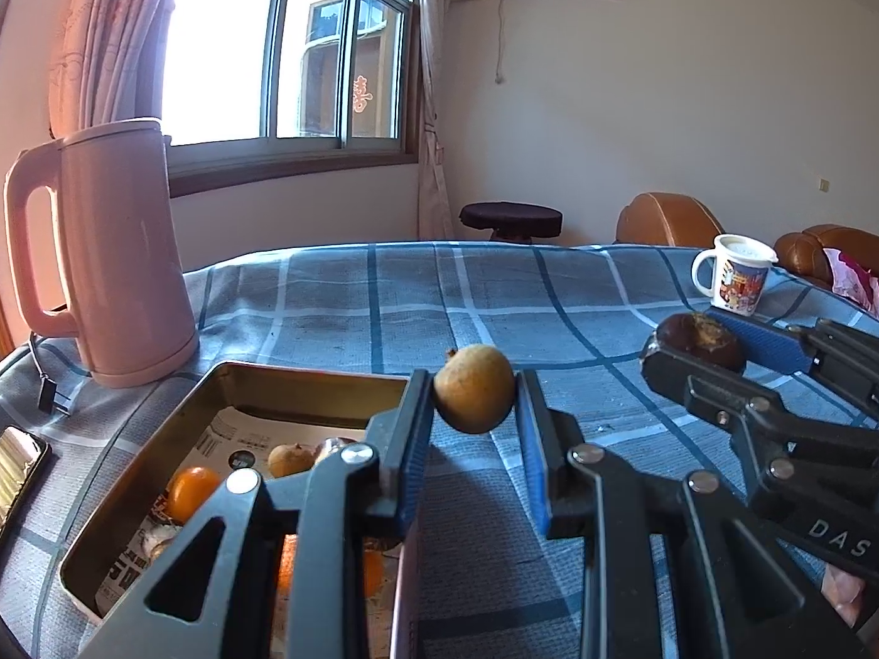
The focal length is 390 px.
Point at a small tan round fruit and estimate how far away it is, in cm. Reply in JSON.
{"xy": [475, 385], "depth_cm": 10.7}
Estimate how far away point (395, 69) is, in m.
2.054
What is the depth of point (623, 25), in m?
1.972
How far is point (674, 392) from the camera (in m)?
0.119
